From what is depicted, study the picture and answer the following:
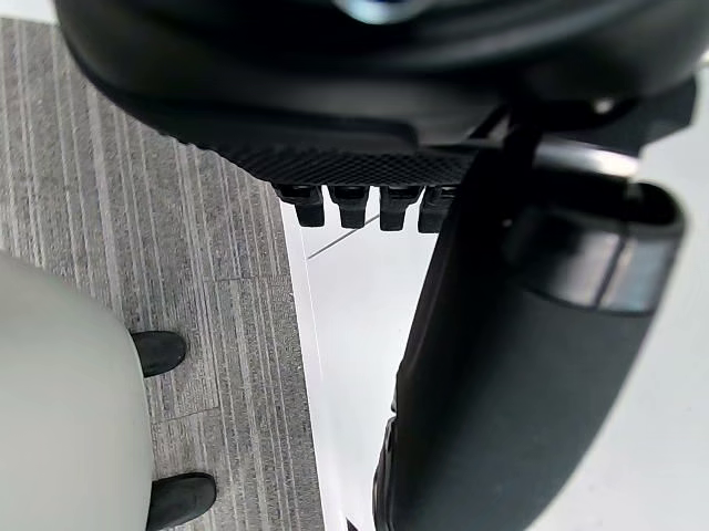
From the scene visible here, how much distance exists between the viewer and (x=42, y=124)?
0.488m

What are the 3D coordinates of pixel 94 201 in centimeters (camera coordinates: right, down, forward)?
(-43.3, -12.4, 51.1)

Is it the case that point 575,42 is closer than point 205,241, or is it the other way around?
point 575,42

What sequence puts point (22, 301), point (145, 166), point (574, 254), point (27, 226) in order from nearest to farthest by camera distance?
point (574, 254) → point (22, 301) → point (27, 226) → point (145, 166)

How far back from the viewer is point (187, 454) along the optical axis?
52.4 centimetres

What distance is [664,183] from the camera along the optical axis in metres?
0.152

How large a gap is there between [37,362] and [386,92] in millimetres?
211

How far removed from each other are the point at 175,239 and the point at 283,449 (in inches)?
16.36

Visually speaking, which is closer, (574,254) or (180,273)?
(574,254)

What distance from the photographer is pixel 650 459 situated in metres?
0.166

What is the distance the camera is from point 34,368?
0.511ft

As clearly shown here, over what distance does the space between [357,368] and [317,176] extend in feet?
1.251

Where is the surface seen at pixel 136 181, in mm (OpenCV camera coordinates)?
(-386, -163, 539)

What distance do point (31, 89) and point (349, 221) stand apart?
660 mm

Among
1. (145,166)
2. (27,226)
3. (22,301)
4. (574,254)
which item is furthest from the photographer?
(145,166)

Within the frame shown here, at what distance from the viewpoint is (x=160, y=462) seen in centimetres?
50.6

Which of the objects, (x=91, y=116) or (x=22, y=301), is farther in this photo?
(x=91, y=116)

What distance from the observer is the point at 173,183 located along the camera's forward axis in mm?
565

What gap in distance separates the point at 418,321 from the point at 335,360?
46.0 centimetres

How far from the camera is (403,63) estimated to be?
1.66 inches

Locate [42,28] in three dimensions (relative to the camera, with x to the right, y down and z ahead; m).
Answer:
(-0.519, -0.398, 0.492)

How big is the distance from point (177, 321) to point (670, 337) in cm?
60.6

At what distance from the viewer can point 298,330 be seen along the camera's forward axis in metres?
0.630
